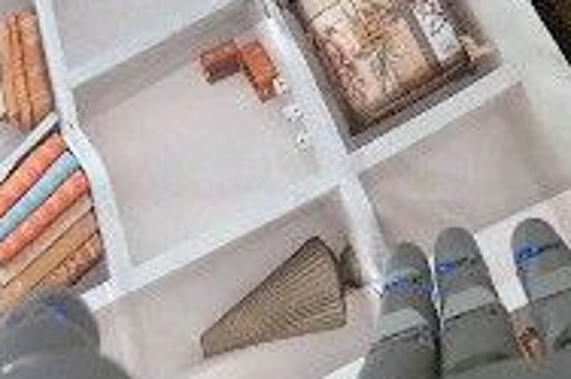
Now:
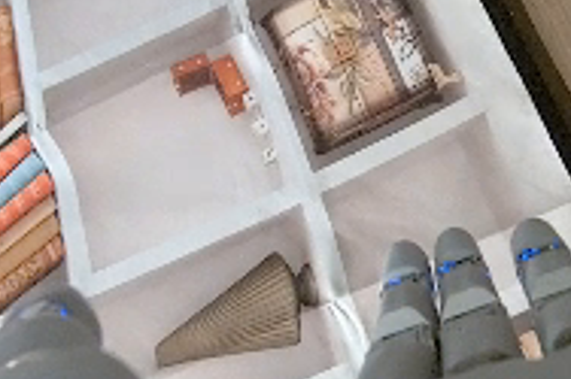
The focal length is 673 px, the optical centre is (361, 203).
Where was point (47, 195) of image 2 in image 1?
[82, 193]
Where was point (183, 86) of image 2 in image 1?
[213, 75]
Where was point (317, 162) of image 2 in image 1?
[352, 143]
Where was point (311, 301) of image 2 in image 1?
[355, 282]
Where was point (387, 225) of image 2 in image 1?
[427, 202]
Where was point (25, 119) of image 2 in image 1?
[57, 119]
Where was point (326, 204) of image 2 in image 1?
[364, 185]
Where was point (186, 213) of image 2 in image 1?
[223, 202]
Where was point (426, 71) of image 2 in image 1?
[458, 43]
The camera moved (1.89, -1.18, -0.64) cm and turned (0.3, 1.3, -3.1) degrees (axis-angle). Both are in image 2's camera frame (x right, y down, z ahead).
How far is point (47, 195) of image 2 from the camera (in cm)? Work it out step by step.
In image 1: (82, 193)
Lens distortion: small
With the camera's turn undone = (82, 193) rotated by (-0.3, -1.3, 3.1) degrees = (65, 181)
Shift in x = 65 - 47 = 18 px
Pixels from centre = 65 - 361 = -296 px
Depth = (focal length × move right - pixels from centre × move ahead) / shift = (673 × 1.89 - (-296) × (-0.64)) / 18 = (1271.97 - 189.44) / 18 = 1082.53 / 18 = 60.1 cm
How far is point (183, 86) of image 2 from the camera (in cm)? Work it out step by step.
In image 1: (213, 75)
Lens distortion: small, but non-square pixels can throw off triangulation
Depth ≈ 57.6 cm
